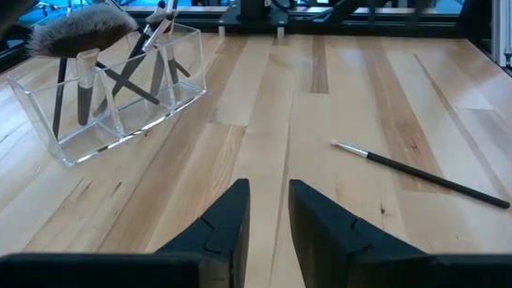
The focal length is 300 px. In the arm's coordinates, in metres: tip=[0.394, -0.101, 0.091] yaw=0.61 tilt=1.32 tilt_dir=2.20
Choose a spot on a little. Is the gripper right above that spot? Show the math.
Little: pixel (427, 177)
Where the gripper would land: below the image
Offset right in the image ≈ 0.139 m
Offset up in the image ≈ 0.112 m
Image right, in the arm's axes = (cos(yaw), sin(yaw)) = (cos(0.61), sin(0.61)) = (0.820, 0.573)
Image up, in the arm's axes = (-sin(yaw), cos(yaw)) = (-0.573, 0.820)
Move = offset right · image right + offset up · image up = 0.139 · (0.820, 0.573) + 0.112 · (-0.573, 0.820) = (0.050, 0.171) m
Goal = tip + move = (0.394, -0.101) + (0.050, 0.171) = (0.444, 0.070) m
Length of the move = √(0.050² + 0.171²) = 0.178 m
Lined up (within 0.02 m)? 0.178 ≥ 0.02, so no
